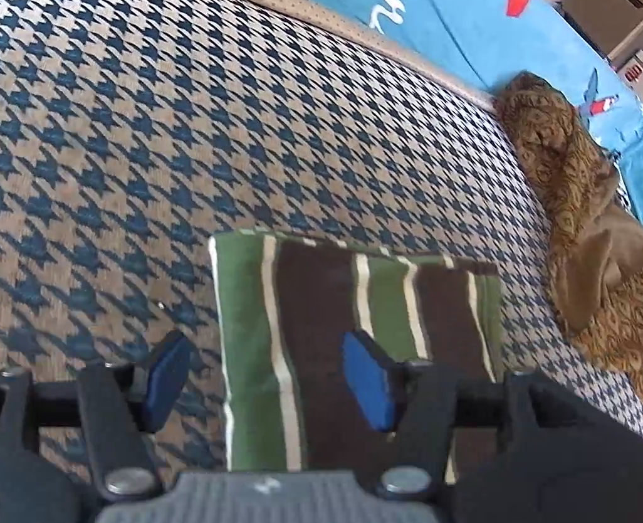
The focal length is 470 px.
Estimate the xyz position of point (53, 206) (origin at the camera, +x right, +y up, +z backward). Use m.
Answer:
(-0.127, 0.025, -0.196)

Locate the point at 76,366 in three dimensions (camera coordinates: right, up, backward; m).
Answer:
(-0.099, -0.045, -0.170)

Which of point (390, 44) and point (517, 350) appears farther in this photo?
point (390, 44)

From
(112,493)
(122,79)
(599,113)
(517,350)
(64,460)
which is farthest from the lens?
(599,113)

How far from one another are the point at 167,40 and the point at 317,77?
132 millimetres

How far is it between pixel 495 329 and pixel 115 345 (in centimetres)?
21.1

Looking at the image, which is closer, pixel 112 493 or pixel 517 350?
pixel 112 493

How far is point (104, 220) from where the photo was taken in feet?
0.687

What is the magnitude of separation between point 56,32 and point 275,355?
0.241 meters

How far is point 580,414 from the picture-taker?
7.6 cm

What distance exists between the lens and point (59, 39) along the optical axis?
23.6 centimetres

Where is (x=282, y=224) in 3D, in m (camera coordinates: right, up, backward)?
(-0.023, 0.022, -0.277)

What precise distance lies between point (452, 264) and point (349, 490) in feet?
0.708

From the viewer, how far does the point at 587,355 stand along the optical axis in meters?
0.411

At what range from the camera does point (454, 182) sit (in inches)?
16.47

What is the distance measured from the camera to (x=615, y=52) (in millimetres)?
1798

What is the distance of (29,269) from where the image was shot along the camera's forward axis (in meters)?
0.176

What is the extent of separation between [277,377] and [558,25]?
680 mm

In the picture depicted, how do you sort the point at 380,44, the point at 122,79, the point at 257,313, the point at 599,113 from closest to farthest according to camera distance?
1. the point at 257,313
2. the point at 122,79
3. the point at 380,44
4. the point at 599,113

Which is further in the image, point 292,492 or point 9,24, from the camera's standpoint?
point 9,24

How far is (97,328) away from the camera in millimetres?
183

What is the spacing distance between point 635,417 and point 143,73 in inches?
24.01

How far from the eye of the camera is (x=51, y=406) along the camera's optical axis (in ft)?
0.277
